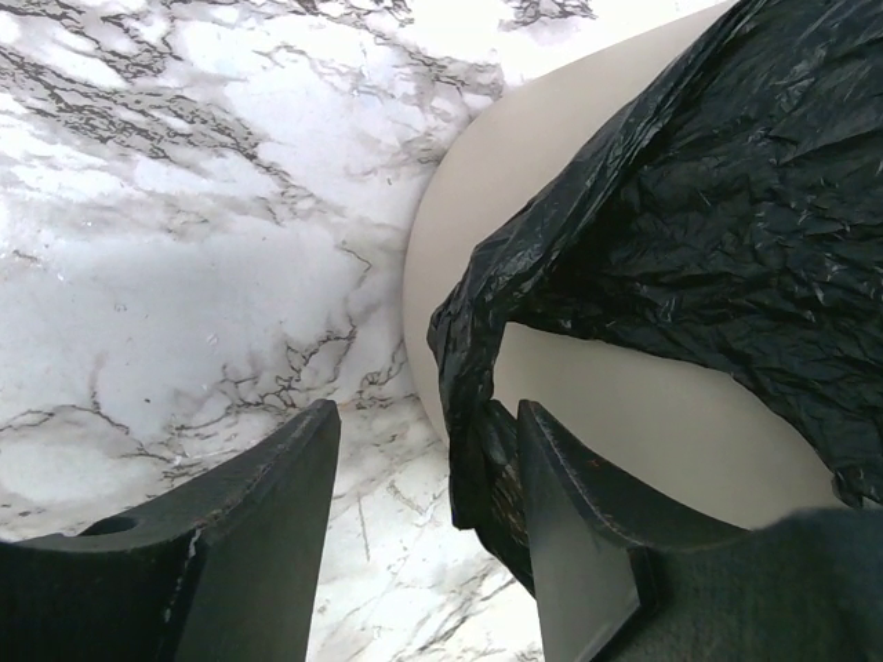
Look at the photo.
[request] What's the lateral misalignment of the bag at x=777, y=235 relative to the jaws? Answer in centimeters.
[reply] 7.0 centimeters right
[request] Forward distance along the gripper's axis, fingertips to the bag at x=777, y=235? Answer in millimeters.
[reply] 7 millimeters
